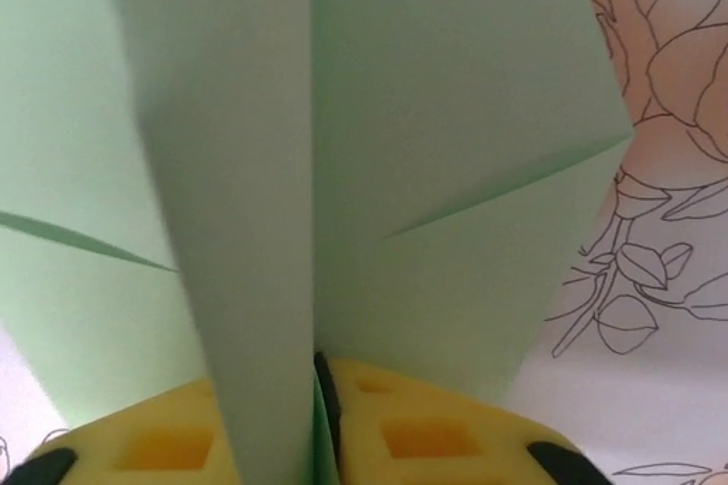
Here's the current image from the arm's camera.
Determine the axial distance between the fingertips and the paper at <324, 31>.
0.014 m.
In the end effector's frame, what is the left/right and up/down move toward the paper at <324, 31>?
Right: 0.004 m, up: 0.056 m.
